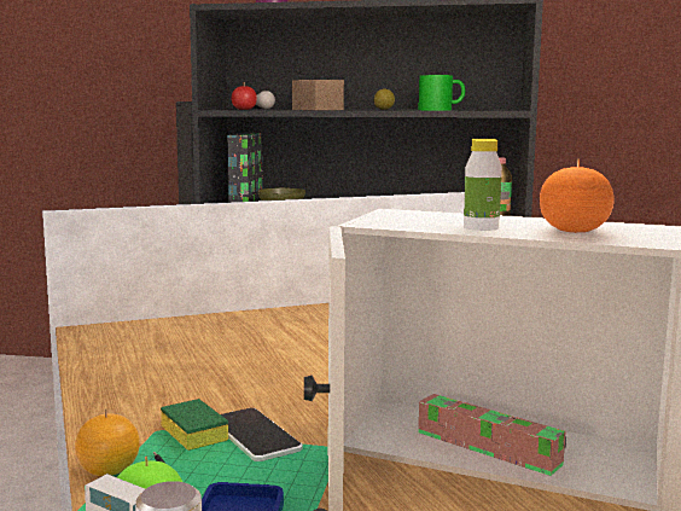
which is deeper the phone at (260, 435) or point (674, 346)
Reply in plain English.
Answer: From the camera's viewpoint, the farther of the phone at (260, 435) and point (674, 346) is the phone at (260, 435).
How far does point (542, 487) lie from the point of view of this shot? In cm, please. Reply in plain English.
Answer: Point (542, 487) is at a depth of 93.6 cm.
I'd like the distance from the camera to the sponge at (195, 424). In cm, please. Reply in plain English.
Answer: By my estimate, the sponge at (195, 424) is 102.8 cm from the camera.
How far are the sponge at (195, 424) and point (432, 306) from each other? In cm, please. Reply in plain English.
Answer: The Euclidean distance from the sponge at (195, 424) to point (432, 306) measures 36.7 cm.
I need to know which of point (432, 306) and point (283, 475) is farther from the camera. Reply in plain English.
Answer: Out of point (432, 306) and point (283, 475), the one further from the camera is point (432, 306).
